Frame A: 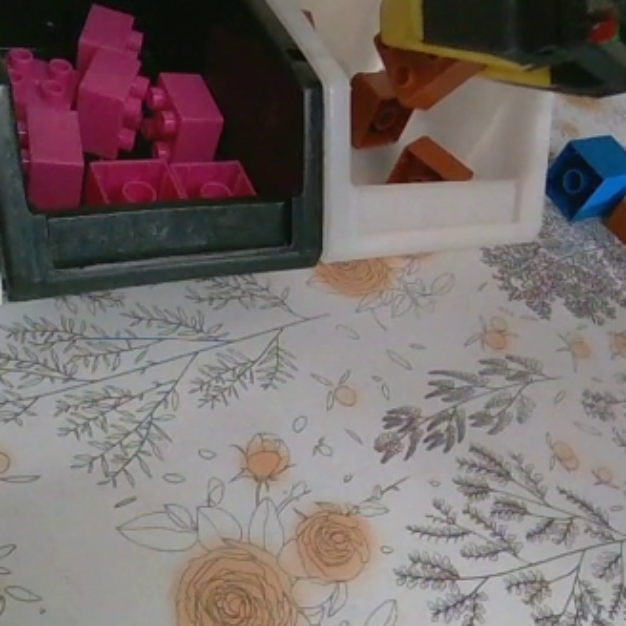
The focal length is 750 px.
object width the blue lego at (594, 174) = 48 mm
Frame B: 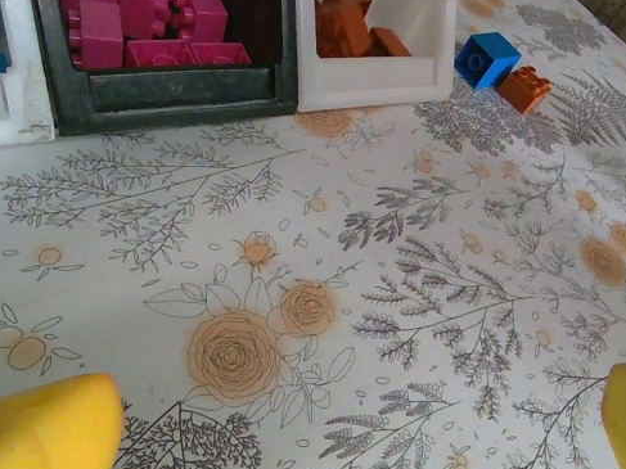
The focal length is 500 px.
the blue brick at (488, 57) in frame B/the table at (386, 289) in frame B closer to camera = the table
